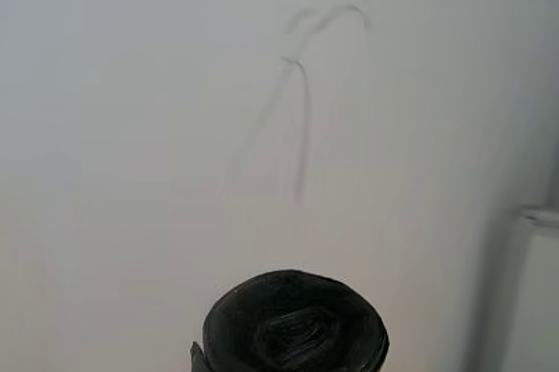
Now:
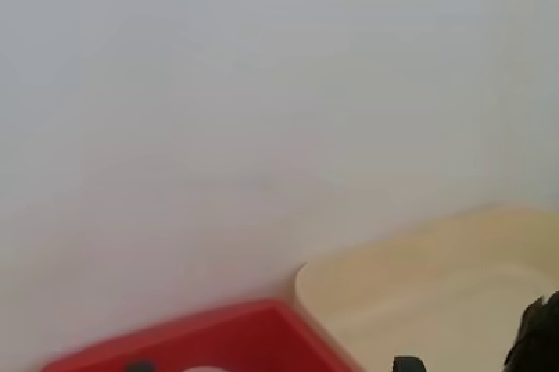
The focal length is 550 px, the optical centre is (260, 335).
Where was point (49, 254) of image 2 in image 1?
out of view
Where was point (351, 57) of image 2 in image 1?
[158, 329]
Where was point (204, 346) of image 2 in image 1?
out of view
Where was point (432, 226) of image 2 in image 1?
out of view
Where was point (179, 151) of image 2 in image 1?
out of view
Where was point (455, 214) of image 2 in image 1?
out of view
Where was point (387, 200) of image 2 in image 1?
out of view
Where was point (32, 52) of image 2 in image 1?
out of view
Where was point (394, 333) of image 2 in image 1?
out of view
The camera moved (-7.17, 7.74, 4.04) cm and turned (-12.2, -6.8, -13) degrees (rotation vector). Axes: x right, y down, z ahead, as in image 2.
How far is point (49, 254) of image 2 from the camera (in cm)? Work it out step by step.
Same point in image 1: out of view, so can't triangulate
Depth by eye ~ 29.7 cm
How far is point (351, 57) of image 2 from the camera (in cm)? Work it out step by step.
Same point in image 1: (158, 329)
Lens distortion: small
Without the rotation = (158, 329) rotated by (12.2, 6.8, 13) degrees = (240, 196)
Parallax in y = 196 - 57 = 139 px
Pixels from centre = 196 - 335 = -139 px
Depth = (focal length * move down - pixels from centre * move ahead) / parallax = (550 * 7.74 - (-139) * 4.04) / 139 = (4257 - (-561.56)) / 139 = 4818.56 / 139 = 34.7 cm
